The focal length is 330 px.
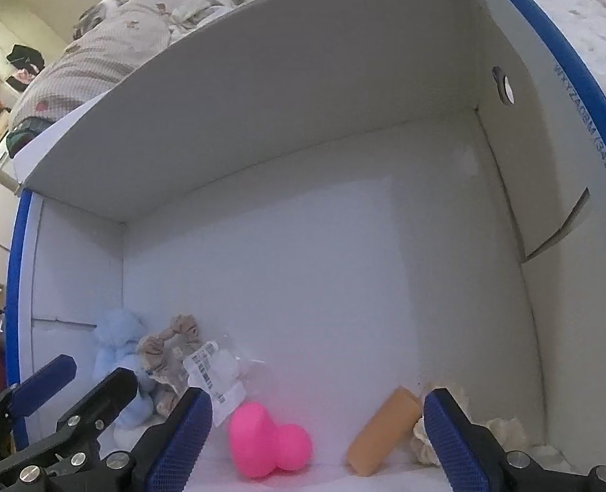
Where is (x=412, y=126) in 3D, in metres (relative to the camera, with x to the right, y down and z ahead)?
(0.071, -0.083, 0.206)

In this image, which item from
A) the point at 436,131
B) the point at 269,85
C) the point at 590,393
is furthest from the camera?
the point at 436,131

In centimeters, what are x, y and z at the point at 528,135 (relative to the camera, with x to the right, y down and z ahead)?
(10.2, -5.7, 12.3)

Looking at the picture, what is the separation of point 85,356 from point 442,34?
1.095ft

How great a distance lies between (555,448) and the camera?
0.112 meters

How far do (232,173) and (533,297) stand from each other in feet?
0.741

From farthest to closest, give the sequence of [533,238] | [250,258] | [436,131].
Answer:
[250,258] → [436,131] → [533,238]

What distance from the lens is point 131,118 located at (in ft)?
0.591

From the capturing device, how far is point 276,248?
0.222 meters

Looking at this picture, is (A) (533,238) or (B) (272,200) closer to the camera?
(A) (533,238)

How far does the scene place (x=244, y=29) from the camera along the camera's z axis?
13.7 cm

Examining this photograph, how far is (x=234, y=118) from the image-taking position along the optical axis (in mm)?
199

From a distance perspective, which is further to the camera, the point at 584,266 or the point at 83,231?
the point at 83,231

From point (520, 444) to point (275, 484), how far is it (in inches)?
5.25

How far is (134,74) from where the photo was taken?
0.149 meters

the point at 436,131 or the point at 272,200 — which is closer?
the point at 436,131

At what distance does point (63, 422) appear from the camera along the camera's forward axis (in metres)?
0.104

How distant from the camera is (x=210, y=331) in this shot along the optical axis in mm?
227

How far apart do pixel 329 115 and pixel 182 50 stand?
0.330ft

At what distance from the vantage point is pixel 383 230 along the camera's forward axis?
19.6cm

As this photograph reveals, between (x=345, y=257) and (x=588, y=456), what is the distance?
0.169m

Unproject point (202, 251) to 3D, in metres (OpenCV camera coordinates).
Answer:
(-0.077, 0.002, 0.249)
